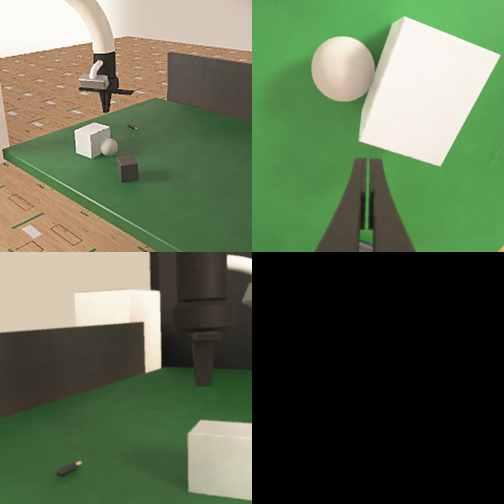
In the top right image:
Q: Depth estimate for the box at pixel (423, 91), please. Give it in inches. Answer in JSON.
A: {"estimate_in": 4.7}
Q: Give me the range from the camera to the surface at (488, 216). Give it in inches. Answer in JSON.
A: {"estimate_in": 9.2}
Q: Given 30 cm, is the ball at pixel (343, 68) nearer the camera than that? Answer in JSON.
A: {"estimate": true}
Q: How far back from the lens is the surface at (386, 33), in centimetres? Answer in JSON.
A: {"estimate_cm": 16.4}
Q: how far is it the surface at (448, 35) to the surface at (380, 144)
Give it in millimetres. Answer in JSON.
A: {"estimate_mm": 67}
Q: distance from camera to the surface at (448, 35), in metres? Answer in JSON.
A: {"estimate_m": 0.109}
